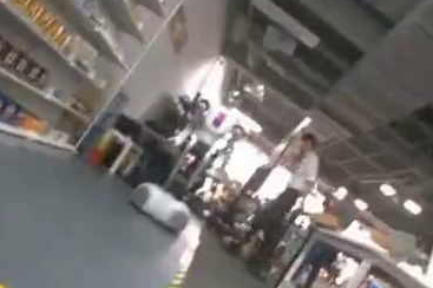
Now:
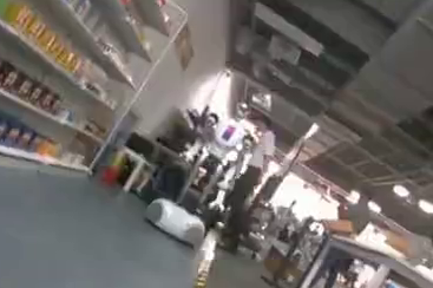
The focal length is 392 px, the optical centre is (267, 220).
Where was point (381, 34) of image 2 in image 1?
[377, 31]
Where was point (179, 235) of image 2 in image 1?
[165, 221]
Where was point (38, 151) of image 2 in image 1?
[22, 126]
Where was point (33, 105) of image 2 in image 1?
[18, 78]
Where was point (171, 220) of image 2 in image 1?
[157, 205]
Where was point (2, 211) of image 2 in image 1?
out of view
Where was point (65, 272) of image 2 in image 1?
[44, 250]
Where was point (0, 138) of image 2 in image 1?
out of view
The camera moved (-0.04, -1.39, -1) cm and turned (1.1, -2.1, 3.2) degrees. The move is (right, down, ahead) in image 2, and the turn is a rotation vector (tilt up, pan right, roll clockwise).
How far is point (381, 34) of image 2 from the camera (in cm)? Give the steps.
Same point in image 1: (377, 31)
Lens distortion: small
Without the rotation = (377, 31) rotated by (-1.1, 2.1, -3.2) degrees = (381, 32)
Parallax in y = 32 - 34 = -2 px, too small to triangulate
Estimated depth ≈ 428.5 cm
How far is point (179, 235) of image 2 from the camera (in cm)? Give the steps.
Same point in image 1: (165, 221)
Lens distortion: small
Without the rotation = (165, 221) rotated by (-1.1, 2.1, -3.2) degrees = (181, 234)
Parallax in x = 181 - 179 = 2 px, too small to triangulate
Estimated depth ≈ 379.1 cm
